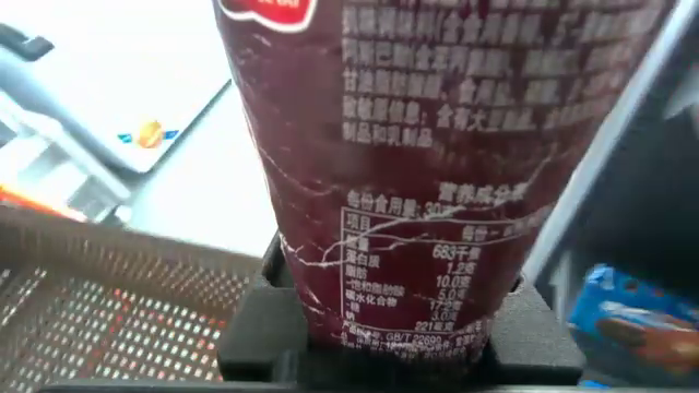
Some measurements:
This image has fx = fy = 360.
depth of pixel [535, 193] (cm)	4.4
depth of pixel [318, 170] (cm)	4.5
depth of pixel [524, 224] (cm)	4.7
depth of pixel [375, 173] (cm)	4.2
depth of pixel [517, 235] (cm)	4.8
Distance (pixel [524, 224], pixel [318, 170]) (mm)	28
